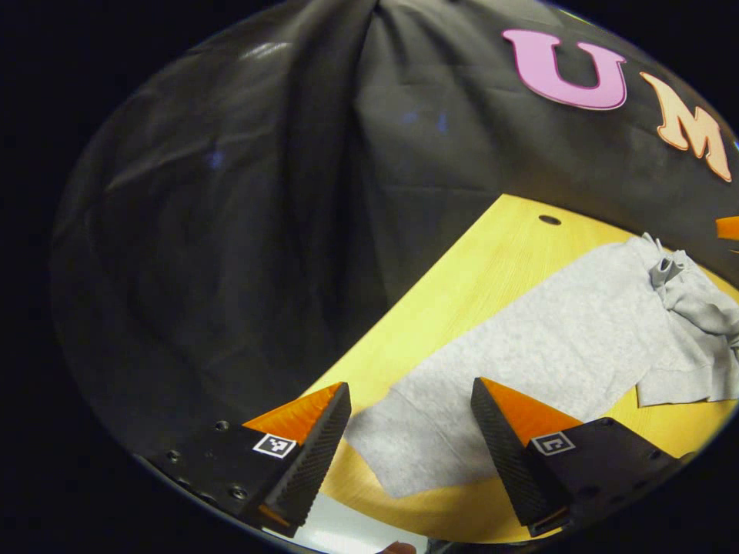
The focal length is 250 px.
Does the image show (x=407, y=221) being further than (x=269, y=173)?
Yes

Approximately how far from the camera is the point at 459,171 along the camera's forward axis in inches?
23.08

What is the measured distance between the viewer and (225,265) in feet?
1.174

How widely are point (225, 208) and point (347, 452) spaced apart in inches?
15.24

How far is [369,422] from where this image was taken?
0.487 feet

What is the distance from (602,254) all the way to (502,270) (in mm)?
222

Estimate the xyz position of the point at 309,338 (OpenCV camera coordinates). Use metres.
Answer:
(-0.155, 0.176, 0.596)

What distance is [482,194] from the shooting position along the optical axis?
23.54 inches

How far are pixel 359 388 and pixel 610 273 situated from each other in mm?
386

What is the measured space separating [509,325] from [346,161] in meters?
0.560

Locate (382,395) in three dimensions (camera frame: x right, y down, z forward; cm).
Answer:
(0.7, 10.5, 17.3)

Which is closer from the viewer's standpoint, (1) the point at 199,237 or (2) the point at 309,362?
(1) the point at 199,237

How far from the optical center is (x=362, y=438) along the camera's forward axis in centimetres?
13.8

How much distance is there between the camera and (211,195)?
0.993ft

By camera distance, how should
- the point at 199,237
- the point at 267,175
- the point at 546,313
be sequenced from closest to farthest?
1. the point at 546,313
2. the point at 199,237
3. the point at 267,175

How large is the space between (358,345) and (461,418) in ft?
0.387

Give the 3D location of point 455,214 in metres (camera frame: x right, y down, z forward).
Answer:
(0.245, -0.210, 0.664)

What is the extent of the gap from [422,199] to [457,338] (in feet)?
1.878

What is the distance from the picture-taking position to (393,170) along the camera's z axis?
645 millimetres

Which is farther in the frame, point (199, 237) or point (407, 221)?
point (407, 221)

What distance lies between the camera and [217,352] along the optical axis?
37.4 cm

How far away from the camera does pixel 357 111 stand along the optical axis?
1.817 ft

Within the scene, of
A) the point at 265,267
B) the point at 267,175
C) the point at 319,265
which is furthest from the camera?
the point at 319,265
